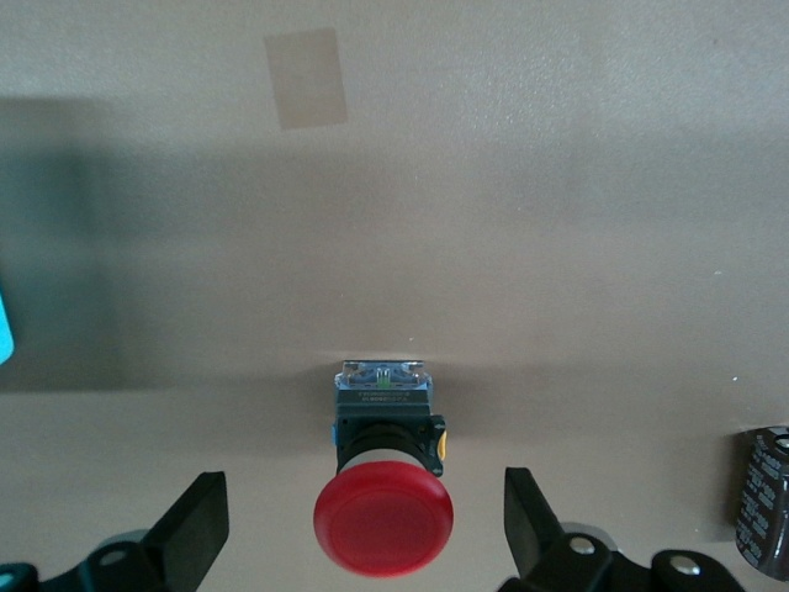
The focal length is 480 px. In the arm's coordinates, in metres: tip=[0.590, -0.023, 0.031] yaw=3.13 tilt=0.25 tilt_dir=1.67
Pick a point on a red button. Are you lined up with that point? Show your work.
Red button: pixel (384, 522)
Where the gripper would land: (368, 482)
Error right in the picture ≈ 0.005 m
Error up in the picture ≈ 0.007 m, ignoring height (the point only appears below the landing spot because of the viewpoint)
Picture right, in the arm's axes = (cos(yaw), sin(yaw)) = (cos(3.13), sin(3.13)) = (-1.000, 0.012)
Picture up, in the arm's axes = (-sin(yaw), cos(yaw)) = (-0.012, -1.000)
Move = error right × picture right + error up × picture up = 0.005 × (-1.000, 0.012) + 0.007 × (-0.012, -1.000) = (-0.005, -0.007) m
Target = tip + move = (0.590, -0.023) + (-0.005, -0.007) = (0.585, -0.030) m
Distance to move = √((-0.005)² + (-0.007)²) = 0.009 m
Lined up (within 0.02 m)? 0.009 < 0.02, so yes
